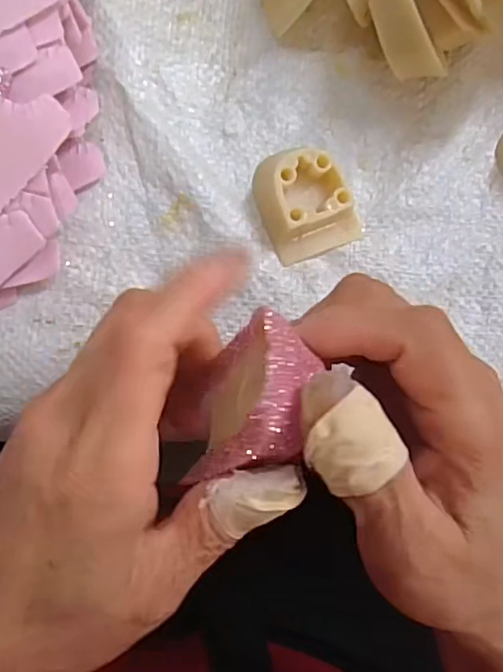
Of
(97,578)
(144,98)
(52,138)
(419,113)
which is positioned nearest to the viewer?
(97,578)

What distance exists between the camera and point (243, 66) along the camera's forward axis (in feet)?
0.81

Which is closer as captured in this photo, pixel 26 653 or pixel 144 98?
pixel 26 653

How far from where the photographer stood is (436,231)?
0.26 metres

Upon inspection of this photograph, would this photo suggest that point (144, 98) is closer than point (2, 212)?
No

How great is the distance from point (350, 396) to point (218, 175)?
13.3 cm

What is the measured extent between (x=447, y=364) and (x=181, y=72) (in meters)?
0.17

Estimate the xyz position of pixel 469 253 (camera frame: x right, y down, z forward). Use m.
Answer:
(0.097, -0.037, 0.259)

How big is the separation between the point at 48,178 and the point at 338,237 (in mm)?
118

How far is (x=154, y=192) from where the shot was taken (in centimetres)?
23.6

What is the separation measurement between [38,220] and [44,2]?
0.08 meters

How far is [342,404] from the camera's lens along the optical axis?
141 mm

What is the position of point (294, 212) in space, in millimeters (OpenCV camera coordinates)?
(17, -49, 231)

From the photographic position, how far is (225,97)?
24.6 centimetres

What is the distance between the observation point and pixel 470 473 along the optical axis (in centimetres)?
15.5

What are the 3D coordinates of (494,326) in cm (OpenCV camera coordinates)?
(10.8, -0.4, 25.9)

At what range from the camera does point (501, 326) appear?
0.852ft

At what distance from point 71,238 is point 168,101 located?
0.227ft

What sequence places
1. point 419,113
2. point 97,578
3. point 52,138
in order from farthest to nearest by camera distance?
point 419,113 > point 52,138 > point 97,578

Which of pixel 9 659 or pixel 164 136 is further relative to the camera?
pixel 164 136

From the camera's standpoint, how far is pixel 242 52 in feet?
0.81

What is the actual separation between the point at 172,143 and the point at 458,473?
0.538ft

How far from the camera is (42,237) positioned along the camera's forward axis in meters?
0.21
